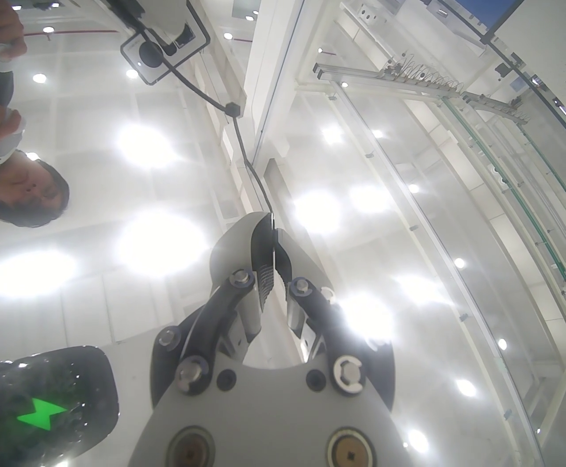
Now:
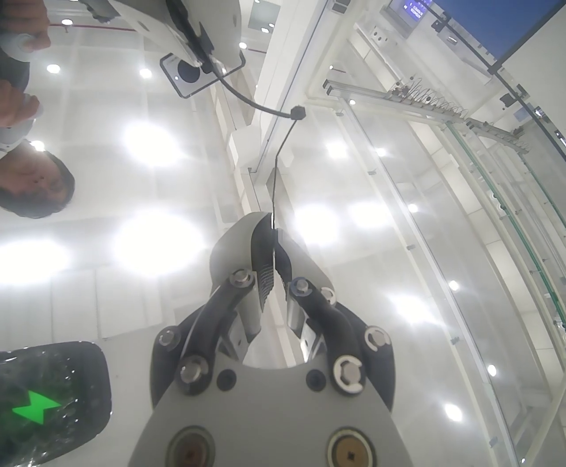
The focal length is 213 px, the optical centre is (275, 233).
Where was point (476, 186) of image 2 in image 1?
[477, 161]
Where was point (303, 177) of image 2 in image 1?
[300, 166]
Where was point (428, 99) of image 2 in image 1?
[422, 75]
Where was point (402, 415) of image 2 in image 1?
[415, 394]
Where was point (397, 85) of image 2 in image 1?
[389, 63]
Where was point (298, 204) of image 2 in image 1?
[297, 193]
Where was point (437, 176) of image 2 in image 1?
[437, 153]
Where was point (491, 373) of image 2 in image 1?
[502, 347]
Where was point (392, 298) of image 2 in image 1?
[398, 280]
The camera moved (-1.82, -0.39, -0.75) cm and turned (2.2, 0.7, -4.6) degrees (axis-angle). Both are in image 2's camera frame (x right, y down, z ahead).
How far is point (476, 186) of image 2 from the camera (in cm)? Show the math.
In image 1: (477, 161)
Lens distortion: too large to triangulate
Depth: about 450.8 cm
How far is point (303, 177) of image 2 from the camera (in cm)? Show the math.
In image 1: (300, 166)
Lens distortion: small
Corrected for the turn = (300, 166) rotated by (-2.2, -0.7, 4.6) degrees = (302, 177)
Parallax in x = 302 - 303 = -1 px, too small to triangulate
Depth: about 515.7 cm
